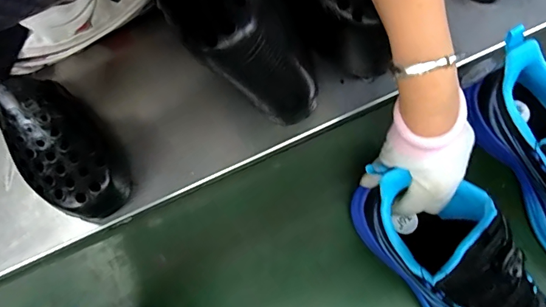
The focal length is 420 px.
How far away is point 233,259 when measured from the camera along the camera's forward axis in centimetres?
45.7

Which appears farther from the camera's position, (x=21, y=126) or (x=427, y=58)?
(x=21, y=126)

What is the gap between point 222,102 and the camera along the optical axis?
22.96 inches

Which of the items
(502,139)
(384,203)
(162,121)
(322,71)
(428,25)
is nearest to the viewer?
(428,25)

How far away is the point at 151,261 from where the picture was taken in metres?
0.463

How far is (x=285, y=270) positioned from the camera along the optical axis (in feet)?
1.479

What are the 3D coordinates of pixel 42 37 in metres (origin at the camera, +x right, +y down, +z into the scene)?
(-0.206, -0.105, 0.402)

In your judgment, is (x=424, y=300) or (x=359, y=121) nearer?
(x=424, y=300)

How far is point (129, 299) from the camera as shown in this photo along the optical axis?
457 mm

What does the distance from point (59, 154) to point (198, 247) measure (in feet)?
0.532

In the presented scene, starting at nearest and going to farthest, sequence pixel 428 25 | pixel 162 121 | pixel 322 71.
pixel 428 25 < pixel 322 71 < pixel 162 121

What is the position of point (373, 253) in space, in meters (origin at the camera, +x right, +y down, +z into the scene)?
(0.108, 0.105, 0.441)

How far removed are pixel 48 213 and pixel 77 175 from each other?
3.09 inches

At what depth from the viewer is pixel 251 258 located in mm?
457

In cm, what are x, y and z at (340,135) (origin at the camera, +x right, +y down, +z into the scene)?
(7.7, -2.1, 46.2)

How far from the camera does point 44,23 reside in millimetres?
388

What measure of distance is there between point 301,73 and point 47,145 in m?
0.249

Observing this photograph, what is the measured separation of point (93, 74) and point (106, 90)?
2.6 cm

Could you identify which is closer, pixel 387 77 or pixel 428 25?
pixel 428 25

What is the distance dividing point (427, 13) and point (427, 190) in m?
0.151

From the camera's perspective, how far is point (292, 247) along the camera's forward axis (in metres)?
0.457

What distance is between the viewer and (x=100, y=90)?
21.64 inches

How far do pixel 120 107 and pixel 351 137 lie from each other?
308 mm
